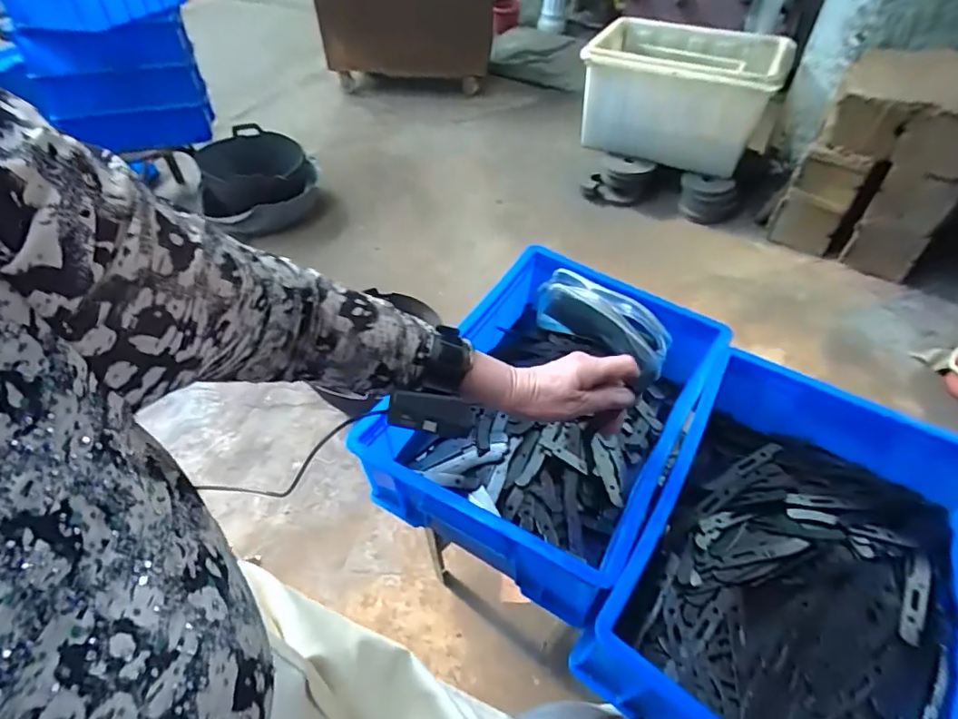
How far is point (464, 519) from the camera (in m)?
0.573
